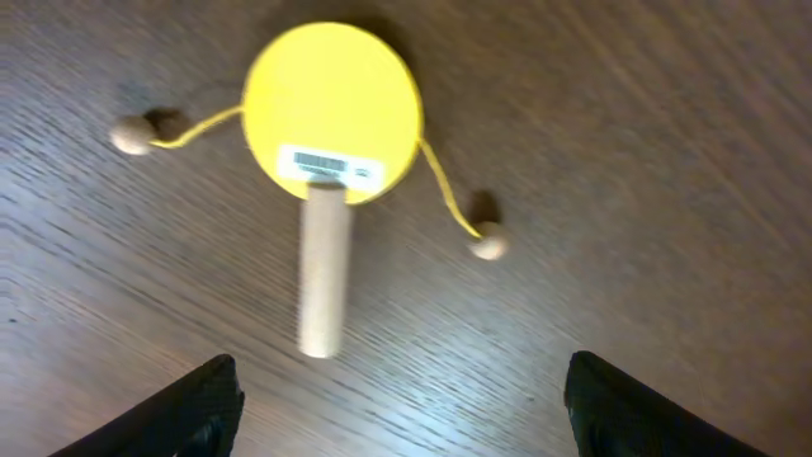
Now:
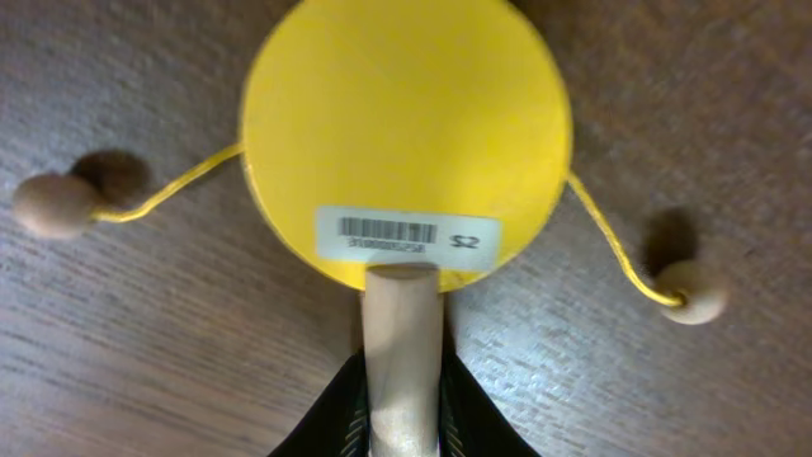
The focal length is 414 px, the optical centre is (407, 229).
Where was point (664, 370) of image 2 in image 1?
[479, 295]
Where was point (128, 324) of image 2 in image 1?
[136, 228]
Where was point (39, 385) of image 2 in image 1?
[69, 267]
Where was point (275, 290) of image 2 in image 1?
[233, 213]
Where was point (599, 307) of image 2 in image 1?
[433, 245]
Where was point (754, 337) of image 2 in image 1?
[532, 276]
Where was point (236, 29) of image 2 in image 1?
[227, 56]
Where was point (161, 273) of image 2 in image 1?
[163, 195]
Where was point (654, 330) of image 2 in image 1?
[469, 265]
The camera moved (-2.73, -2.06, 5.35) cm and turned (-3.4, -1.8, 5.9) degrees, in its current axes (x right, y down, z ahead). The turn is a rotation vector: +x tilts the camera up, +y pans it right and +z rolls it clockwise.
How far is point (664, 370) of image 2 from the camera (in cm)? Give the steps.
Match in image 1: (479, 295)
Lens distortion: small
Corrected for the turn = (479, 295) rotated by (3.4, 1.8, -5.9) degrees = (497, 262)
Shift in x = 497 - 664 = -167 px
Pixels from centre = 497 - 407 = 90 px
Depth = (focal length * move right - pixels from centre * move ahead) / shift = (414 * (-2.73) - 90 * 5.35) / (-167) = (-1130.22 - 481.5) / (-167) = -1611.72 / (-167) = 9.7 cm
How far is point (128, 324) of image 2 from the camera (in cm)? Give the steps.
Match in image 1: (136, 228)
Lens distortion: small
Corrected for the turn = (136, 228) rotated by (3.4, 1.8, -5.9) degrees = (154, 230)
Shift in y = 230 - 324 = -94 px
Pixels from centre = 230 - 229 = 1 px
Depth = (focal length * move down - pixels from centre * move ahead) / shift = (414 * (-2.06) - 1 * 5.35) / (-94) = (-852.84 - 5.35) / (-94) = -858.19 / (-94) = 9.1 cm
